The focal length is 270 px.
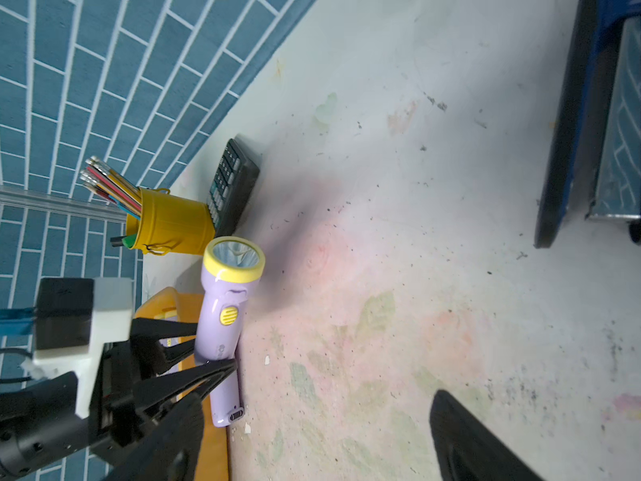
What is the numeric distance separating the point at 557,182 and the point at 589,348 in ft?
0.290

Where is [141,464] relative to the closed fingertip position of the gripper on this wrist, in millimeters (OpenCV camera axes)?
(-39, -4, -32)

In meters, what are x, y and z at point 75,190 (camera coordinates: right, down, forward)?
(-0.637, -0.120, 0.678)

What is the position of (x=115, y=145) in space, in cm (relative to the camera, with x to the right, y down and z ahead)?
(-43.8, -18.8, 56.4)

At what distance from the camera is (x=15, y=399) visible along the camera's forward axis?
0.162 metres

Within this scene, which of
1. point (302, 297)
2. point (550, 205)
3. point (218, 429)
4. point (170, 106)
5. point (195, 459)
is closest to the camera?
point (195, 459)

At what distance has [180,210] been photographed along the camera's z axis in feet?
1.416

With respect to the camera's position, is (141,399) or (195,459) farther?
(141,399)

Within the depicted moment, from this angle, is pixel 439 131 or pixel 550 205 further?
pixel 439 131

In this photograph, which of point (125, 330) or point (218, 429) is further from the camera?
point (218, 429)

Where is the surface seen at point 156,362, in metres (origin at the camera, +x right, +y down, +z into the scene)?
(-0.139, 0.096, 0.219)

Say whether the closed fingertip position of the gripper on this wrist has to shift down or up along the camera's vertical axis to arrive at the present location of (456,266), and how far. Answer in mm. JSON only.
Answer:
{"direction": "up", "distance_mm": 35}

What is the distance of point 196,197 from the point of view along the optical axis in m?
0.552

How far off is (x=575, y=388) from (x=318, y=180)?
259mm

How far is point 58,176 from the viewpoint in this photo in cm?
61.6

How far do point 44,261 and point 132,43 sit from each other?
0.581m

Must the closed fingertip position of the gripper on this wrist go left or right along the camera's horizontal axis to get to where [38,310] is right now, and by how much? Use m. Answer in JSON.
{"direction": "left", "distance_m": 0.146}

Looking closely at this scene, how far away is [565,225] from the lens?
16.9 centimetres

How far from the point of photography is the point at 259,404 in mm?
335

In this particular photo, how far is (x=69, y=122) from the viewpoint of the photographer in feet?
1.607

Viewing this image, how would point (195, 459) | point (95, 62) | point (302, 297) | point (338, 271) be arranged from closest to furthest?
1. point (195, 459)
2. point (338, 271)
3. point (302, 297)
4. point (95, 62)

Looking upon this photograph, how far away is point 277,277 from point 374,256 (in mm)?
140

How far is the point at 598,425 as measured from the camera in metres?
0.147

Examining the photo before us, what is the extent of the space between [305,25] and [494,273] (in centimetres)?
37.4

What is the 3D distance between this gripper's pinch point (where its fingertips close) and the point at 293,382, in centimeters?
22.9

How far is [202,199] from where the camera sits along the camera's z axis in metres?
0.527

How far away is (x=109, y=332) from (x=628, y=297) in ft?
0.944
